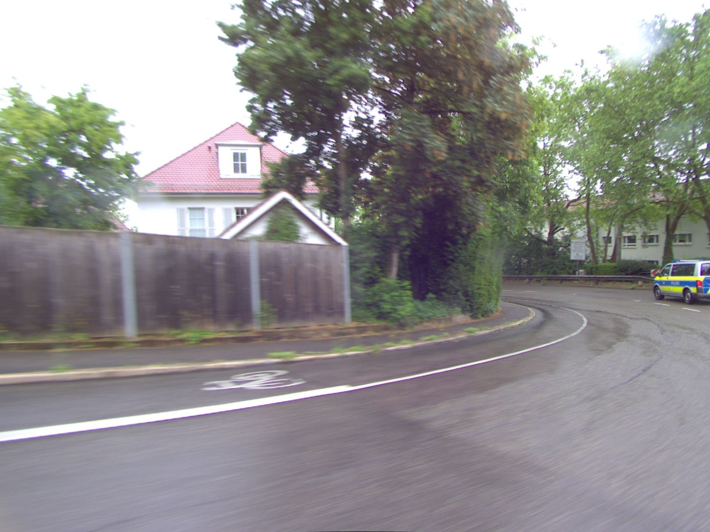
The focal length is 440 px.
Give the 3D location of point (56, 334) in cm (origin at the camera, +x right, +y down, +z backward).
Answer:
(-488, 109, -727)

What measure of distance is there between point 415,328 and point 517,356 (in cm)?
331

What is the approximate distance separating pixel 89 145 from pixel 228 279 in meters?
9.73

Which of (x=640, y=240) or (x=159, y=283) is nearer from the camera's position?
(x=159, y=283)

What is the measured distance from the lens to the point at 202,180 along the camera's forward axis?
22.5 meters

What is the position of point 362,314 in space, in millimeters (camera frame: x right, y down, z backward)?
(187, 1171, -10998)

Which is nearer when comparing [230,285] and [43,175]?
[230,285]

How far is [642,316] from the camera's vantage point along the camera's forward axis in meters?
15.0

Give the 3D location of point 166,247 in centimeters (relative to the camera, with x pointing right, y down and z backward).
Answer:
(-344, -32, -807)

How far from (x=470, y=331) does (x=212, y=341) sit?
20.8 feet

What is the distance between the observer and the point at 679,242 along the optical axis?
139ft

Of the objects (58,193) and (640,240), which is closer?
(58,193)

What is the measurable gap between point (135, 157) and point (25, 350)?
12.3 meters

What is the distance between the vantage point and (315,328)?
9590 millimetres

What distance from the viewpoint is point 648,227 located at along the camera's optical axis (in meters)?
45.5

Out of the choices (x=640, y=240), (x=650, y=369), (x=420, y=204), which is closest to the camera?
(x=650, y=369)

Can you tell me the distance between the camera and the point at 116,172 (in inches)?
643

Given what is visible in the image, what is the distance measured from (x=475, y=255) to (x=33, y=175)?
14.7 m

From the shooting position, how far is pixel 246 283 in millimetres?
8869

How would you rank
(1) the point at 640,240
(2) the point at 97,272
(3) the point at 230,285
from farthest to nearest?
(1) the point at 640,240 > (3) the point at 230,285 > (2) the point at 97,272

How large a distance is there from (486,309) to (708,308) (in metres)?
8.70

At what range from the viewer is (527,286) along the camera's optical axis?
36191 mm

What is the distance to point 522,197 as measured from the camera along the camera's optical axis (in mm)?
19784
